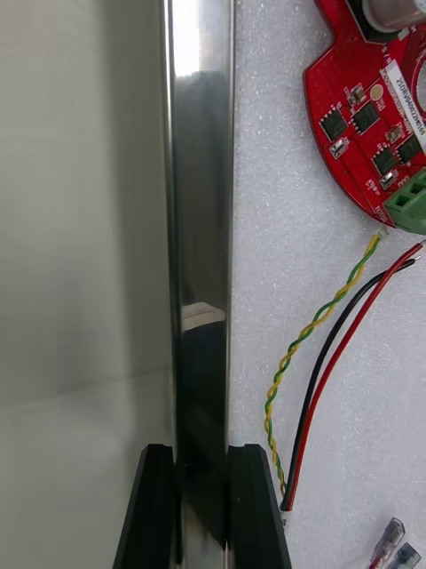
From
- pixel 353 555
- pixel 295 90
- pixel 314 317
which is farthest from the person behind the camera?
pixel 353 555

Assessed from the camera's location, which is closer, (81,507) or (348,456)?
(81,507)

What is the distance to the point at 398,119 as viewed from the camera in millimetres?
104

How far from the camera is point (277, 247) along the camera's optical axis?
0.347 ft

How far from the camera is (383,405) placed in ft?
0.46

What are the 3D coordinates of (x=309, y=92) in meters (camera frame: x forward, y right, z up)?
(0.095, 0.028, 0.052)

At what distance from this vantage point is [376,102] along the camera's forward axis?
0.10 metres

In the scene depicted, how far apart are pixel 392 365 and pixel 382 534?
0.313 feet

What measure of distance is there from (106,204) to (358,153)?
7.4cm

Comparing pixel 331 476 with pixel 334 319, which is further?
pixel 331 476

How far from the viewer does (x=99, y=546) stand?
118 millimetres

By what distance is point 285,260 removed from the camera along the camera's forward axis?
108 mm

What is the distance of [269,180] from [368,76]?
0.133ft

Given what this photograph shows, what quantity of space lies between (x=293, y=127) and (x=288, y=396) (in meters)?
0.09

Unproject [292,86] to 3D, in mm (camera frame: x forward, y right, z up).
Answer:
(94, 23, 53)

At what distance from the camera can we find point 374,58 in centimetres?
9.7

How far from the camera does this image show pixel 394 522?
166mm

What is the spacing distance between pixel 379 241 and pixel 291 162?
4.3cm

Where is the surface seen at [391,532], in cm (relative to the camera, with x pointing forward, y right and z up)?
(16.7, 9.0, -12.0)

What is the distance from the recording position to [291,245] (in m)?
0.11

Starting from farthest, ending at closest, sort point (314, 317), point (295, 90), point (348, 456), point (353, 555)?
point (353, 555), point (348, 456), point (314, 317), point (295, 90)

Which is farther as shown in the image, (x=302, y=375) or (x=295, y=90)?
(x=302, y=375)

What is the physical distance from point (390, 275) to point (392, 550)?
0.14 meters
